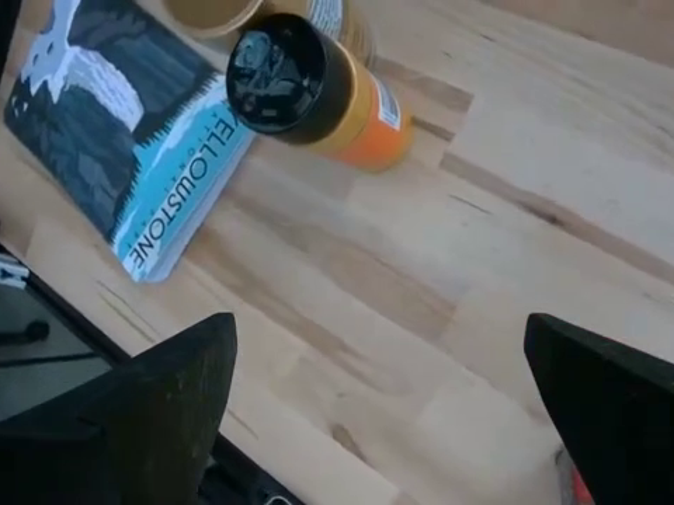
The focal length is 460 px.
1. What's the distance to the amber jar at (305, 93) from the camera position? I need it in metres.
The depth is 0.162 metres.
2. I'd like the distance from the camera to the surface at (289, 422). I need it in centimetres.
Roughly 30.1 centimetres.
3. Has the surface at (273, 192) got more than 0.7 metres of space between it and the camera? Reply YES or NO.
NO
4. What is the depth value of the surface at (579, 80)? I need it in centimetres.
That's 22.4 centimetres.
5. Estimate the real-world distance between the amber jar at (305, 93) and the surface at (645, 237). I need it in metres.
Around 0.175 metres, point to point.
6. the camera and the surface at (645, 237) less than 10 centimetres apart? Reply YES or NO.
NO
